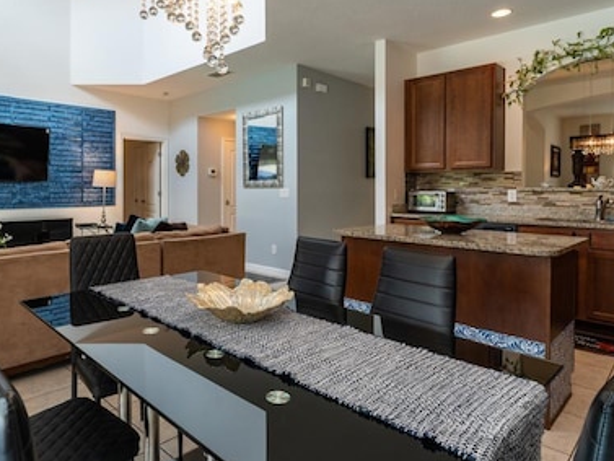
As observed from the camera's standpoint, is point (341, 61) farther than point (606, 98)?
Yes

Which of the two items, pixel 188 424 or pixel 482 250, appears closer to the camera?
pixel 188 424

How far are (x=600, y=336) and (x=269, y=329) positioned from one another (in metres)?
3.34

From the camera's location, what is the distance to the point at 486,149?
440 centimetres

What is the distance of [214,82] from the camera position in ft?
20.9

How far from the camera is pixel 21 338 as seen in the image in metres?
2.58

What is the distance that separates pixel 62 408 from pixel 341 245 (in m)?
1.39

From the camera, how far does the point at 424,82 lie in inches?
187

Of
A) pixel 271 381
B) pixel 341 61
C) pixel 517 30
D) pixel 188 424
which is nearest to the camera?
pixel 188 424

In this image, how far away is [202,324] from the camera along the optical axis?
1591 millimetres

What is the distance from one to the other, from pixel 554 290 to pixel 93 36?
21.0 ft

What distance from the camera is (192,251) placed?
3.61m

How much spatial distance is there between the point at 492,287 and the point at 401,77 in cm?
283

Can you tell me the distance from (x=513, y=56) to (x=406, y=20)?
1.21m

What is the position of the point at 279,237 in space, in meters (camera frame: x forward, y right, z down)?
(5.95, -0.40, 0.07)

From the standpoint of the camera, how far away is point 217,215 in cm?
741

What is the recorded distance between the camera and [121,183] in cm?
693

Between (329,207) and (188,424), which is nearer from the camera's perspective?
(188,424)

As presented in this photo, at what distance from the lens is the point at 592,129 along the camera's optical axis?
4319mm

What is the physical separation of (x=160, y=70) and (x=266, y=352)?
5.48m

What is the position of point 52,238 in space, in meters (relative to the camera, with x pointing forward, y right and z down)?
(5.96, -3.61, 0.11)

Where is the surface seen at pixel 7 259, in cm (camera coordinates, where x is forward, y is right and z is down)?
(250, -180, 18)

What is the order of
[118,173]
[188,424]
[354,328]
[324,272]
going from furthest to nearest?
[118,173], [324,272], [354,328], [188,424]
